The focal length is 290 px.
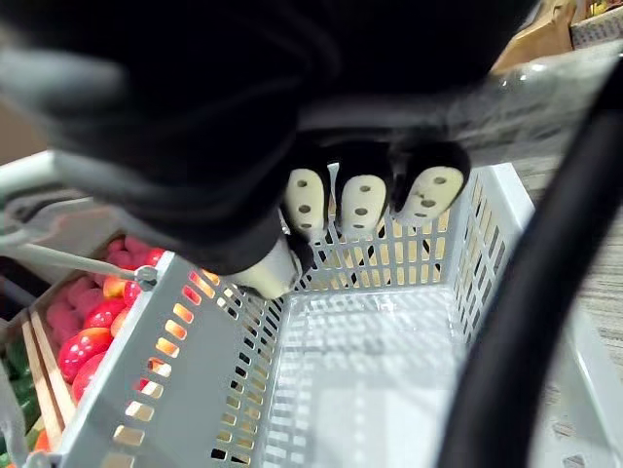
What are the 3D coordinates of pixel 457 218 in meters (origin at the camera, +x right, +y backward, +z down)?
(0.135, -0.262, -0.023)

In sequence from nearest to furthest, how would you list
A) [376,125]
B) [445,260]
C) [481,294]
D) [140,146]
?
[140,146] → [376,125] → [481,294] → [445,260]

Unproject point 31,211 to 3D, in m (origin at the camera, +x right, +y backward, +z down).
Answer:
(-0.082, -0.088, -0.010)

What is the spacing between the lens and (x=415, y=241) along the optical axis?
0.321 meters

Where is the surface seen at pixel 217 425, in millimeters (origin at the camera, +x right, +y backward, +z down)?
(-74, -252, 154)

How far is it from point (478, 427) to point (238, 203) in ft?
0.255

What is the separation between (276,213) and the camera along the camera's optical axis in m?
0.076

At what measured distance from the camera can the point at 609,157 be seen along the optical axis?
0.062 meters

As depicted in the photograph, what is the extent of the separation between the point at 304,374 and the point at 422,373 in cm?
13.0

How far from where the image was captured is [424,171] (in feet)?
0.255

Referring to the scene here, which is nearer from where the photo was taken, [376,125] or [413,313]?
[376,125]

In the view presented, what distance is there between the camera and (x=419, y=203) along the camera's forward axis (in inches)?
3.62

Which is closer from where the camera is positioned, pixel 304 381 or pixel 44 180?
pixel 44 180

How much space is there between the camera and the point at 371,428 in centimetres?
29.0

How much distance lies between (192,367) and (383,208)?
0.211 m

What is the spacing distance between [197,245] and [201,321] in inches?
7.90

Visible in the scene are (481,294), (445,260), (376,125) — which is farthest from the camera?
(445,260)

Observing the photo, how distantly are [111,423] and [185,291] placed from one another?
10.3 cm

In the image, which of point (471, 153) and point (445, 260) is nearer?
point (471, 153)

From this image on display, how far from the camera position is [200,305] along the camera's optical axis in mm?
245

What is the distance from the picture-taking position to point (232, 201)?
0.061m

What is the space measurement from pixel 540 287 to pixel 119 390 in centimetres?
21.9

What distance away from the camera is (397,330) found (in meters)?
0.340
